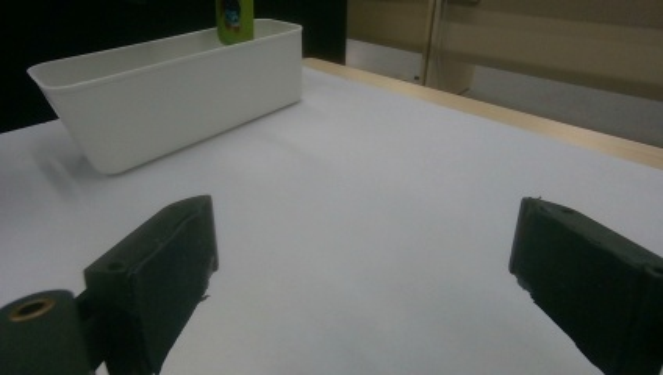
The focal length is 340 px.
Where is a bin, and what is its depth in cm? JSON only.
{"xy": [168, 97], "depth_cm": 33.4}
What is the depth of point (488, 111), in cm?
47.2
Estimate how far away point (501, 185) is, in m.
0.309
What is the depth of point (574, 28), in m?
1.343
